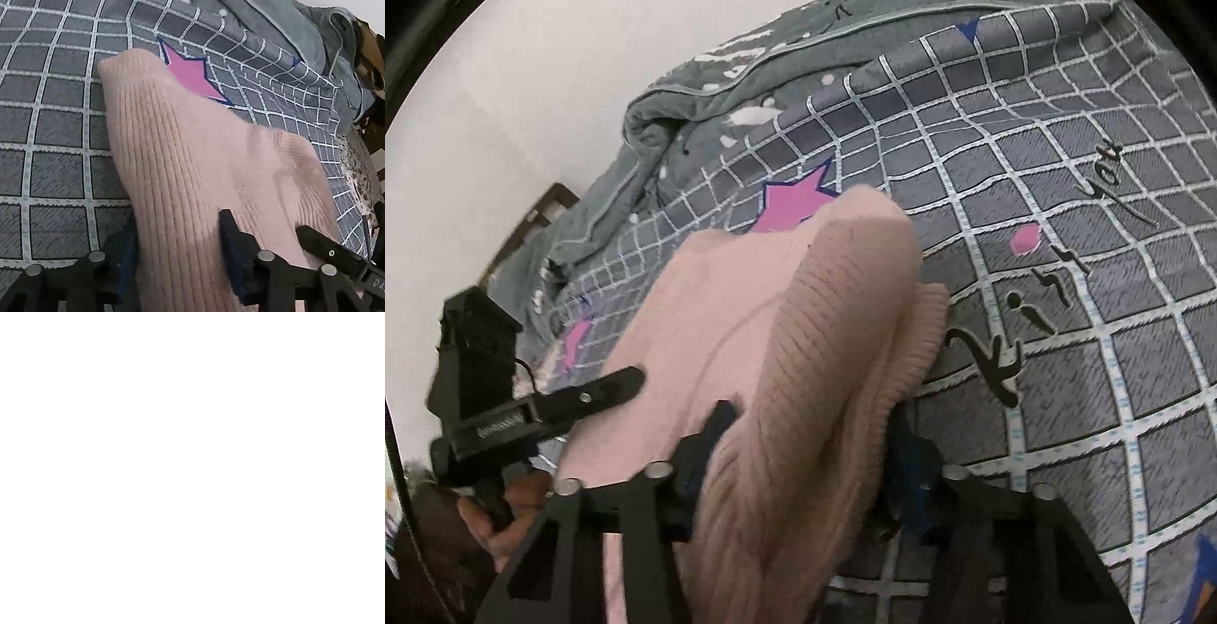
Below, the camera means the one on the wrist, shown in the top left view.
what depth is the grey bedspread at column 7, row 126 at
112 mm.
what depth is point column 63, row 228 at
107 mm.
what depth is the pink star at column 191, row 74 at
262 mm.
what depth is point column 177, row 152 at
123 mm.
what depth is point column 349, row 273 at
117 mm.
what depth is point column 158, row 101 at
139 mm.
